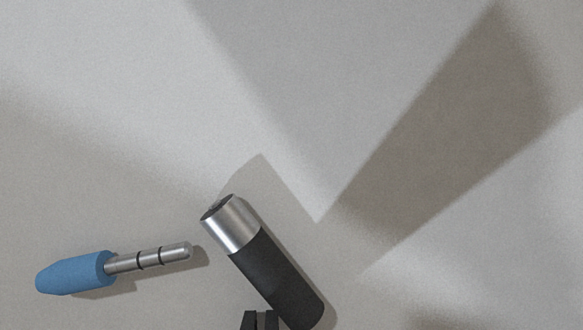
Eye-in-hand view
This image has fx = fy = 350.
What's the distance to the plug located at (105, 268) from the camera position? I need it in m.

Somewhere near 0.117 m.

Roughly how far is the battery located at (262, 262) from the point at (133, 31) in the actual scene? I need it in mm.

Close to 81 mm.

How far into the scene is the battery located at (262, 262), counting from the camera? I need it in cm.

Close to 10.9 cm.

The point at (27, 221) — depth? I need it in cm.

The camera is 12.3 cm from the point at (27, 221).

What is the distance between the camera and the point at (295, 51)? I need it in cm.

About 10.7 cm.

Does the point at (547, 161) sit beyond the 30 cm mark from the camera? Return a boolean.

False

